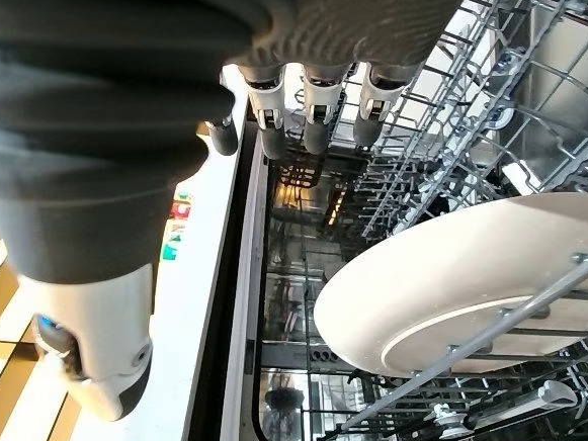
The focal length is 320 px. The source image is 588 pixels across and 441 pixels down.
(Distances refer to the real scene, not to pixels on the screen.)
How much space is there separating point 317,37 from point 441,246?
4.26 inches

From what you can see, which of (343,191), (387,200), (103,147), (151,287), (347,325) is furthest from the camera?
(343,191)

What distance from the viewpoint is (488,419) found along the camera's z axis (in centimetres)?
26.5

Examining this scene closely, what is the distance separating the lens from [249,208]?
43.0 cm

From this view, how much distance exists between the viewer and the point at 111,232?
59 millimetres

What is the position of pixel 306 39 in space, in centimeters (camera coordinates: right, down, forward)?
(0.3, -4.0, 7.4)

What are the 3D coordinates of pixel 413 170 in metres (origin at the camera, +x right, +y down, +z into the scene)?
(0.166, -0.069, 0.463)

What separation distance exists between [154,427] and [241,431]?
9.0 cm

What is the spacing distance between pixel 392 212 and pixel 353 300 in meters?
0.32

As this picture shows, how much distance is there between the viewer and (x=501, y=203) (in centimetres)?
13.9

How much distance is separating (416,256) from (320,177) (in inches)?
19.69

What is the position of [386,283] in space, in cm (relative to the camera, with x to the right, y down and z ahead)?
(4.6, 3.2, 16.1)

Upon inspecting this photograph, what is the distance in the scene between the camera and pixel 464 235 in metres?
0.14

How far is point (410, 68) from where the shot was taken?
10.0 centimetres

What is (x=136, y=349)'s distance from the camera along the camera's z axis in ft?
0.26

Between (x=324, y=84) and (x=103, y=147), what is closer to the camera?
(x=103, y=147)

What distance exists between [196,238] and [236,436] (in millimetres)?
175

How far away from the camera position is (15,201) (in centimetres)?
5.0

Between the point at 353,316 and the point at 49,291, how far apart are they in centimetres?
14.9

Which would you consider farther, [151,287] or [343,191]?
[343,191]

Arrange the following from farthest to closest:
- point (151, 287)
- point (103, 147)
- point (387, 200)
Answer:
point (387, 200)
point (151, 287)
point (103, 147)

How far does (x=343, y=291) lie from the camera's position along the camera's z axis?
176mm

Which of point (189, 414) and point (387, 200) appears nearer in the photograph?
point (189, 414)
